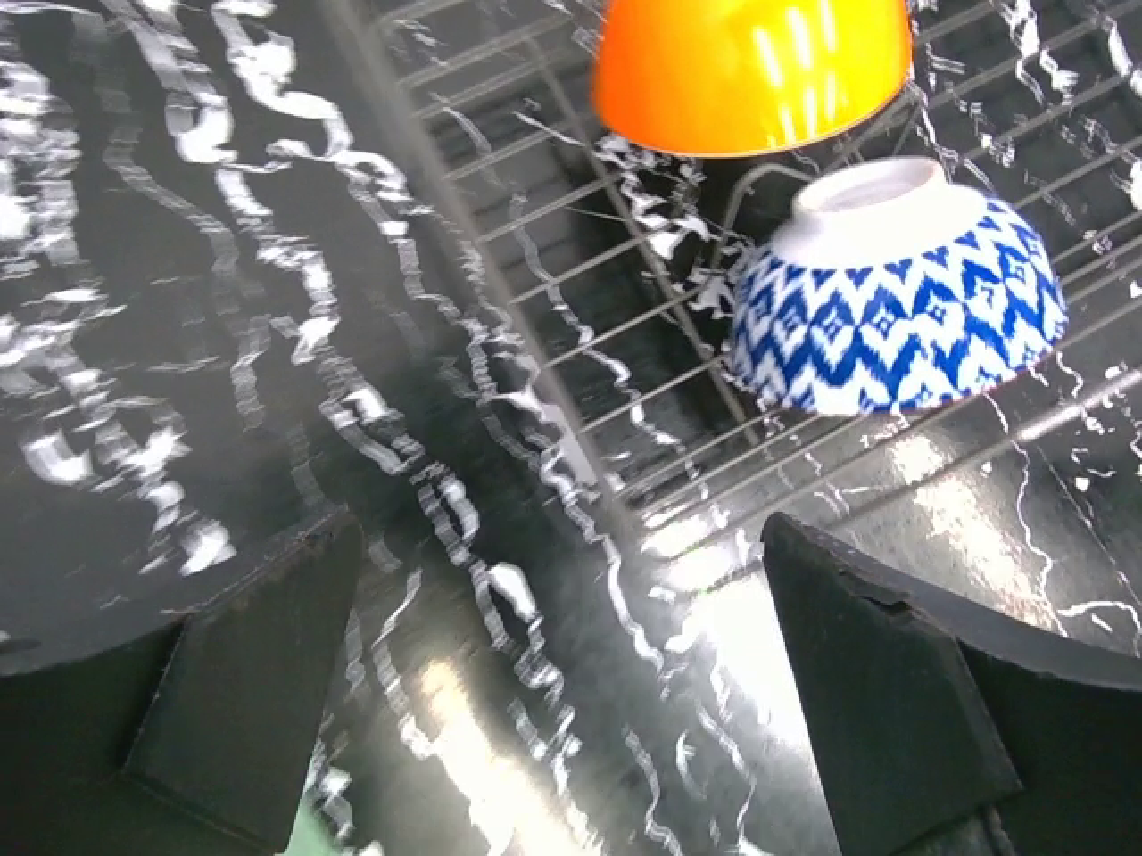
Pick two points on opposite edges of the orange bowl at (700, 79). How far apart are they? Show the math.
True span ≈ 10.8 cm
Opposite edges: (595, 78), (905, 78)
Span in the image = 905 - 595 = 310 px
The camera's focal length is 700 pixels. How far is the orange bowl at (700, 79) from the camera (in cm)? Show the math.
Depth = focal length × true span / span in the image = 700 × 10.8 / 310 = 24.4 cm
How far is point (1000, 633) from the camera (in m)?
0.084
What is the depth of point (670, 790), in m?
0.294
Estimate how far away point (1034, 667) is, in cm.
6.8
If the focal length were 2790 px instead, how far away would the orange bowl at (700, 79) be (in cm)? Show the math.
Depth = focal length × true span / span in the image = 2790 × 10.8 / 310 = 97.2 cm
